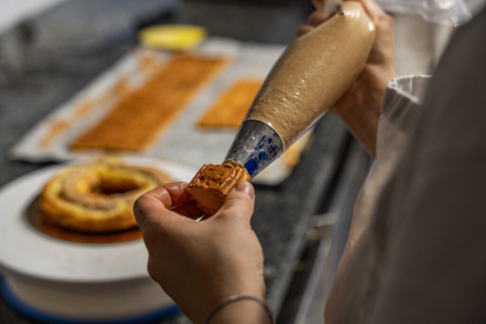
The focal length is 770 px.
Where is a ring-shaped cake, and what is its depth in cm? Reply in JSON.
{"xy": [97, 195], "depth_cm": 92.1}
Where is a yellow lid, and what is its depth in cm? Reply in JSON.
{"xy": [173, 36], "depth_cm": 165.8}
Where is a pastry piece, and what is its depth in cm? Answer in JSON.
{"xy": [149, 106], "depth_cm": 135.7}
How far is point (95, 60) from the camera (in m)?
1.576
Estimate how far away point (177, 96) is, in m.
1.399
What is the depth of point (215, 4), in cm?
203.7
